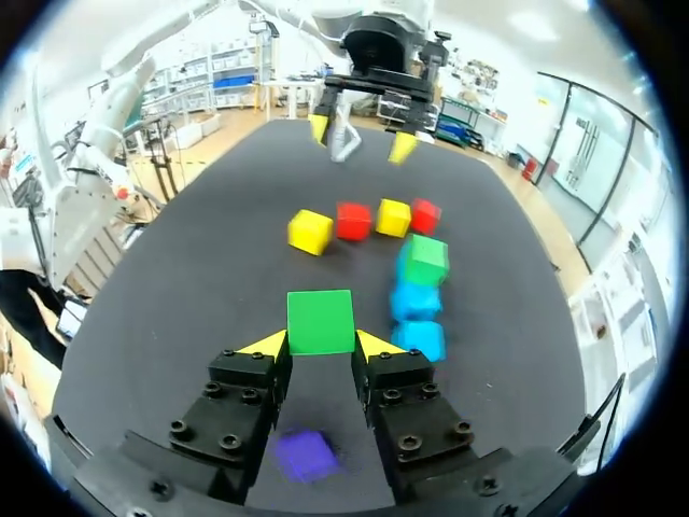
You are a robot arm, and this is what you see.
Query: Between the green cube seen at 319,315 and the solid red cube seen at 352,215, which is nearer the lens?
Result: That would be the green cube.
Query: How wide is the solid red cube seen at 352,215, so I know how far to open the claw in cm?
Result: It's about 3.6 centimetres across.
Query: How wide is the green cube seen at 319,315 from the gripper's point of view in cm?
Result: Around 2.9 centimetres across.
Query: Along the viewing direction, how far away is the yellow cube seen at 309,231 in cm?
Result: It's about 22.0 centimetres away.
